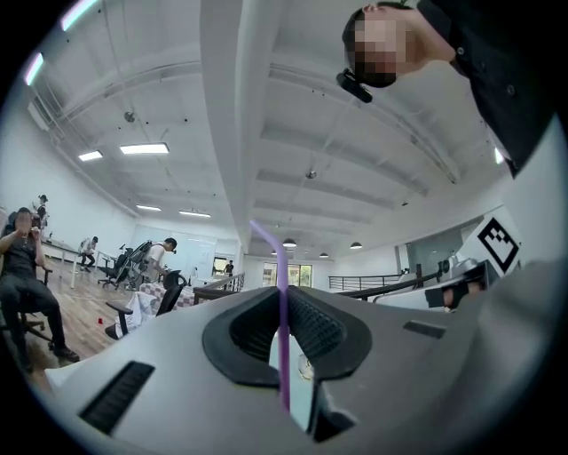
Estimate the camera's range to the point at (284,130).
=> 2.31 m.
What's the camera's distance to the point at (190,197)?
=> 4.67 m.
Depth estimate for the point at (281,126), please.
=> 2.24 m.
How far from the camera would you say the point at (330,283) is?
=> 7.20 m.
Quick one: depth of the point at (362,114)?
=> 1.77 m.
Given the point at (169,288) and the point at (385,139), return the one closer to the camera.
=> The point at (169,288).
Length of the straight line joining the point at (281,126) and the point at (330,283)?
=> 7.75 m.
